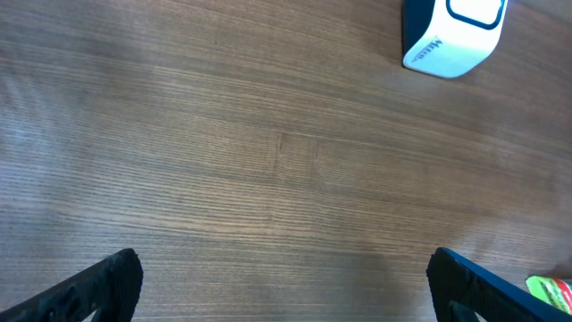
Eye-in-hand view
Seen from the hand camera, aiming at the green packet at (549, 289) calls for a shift down.
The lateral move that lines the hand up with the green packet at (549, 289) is 29 cm right.
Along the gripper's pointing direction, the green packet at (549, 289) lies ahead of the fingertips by 15 cm.
